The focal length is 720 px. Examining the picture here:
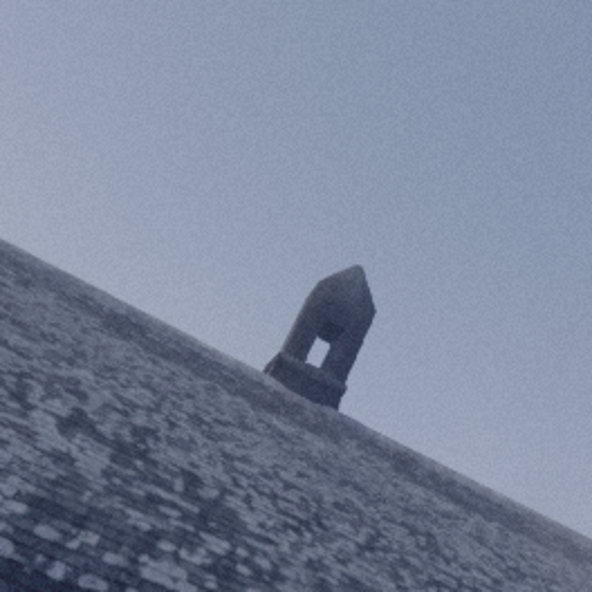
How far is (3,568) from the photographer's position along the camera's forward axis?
349 inches

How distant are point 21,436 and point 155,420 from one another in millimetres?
2692

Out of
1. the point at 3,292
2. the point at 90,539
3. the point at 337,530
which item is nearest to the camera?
the point at 90,539

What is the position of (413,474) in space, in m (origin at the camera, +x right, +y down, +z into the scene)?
(2.89, 4.40, 16.79)

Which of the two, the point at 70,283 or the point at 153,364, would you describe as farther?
the point at 70,283

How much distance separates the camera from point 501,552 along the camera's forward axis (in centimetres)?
1516

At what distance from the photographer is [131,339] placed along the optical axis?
52.7 feet

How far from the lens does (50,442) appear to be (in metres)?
11.4

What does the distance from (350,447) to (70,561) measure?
8311mm

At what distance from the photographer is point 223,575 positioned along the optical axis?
10346 mm

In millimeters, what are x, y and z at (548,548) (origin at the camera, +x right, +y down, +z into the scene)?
(6303, 6373, 16543)

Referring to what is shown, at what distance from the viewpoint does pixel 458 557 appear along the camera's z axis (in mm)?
14090

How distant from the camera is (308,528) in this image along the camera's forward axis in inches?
494

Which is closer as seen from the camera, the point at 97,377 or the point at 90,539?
the point at 90,539

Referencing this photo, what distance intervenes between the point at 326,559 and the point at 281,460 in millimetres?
2826

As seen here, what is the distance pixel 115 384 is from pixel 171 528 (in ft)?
12.7

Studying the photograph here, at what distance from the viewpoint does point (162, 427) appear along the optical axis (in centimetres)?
1336

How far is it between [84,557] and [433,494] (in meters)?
9.17

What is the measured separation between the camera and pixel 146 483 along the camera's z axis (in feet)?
37.9

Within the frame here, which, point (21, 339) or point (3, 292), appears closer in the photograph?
point (21, 339)

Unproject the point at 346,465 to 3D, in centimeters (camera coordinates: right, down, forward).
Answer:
(118, 384, 1565)

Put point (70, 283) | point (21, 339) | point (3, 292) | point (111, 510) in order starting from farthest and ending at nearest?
point (70, 283), point (3, 292), point (21, 339), point (111, 510)

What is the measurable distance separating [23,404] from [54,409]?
48 centimetres
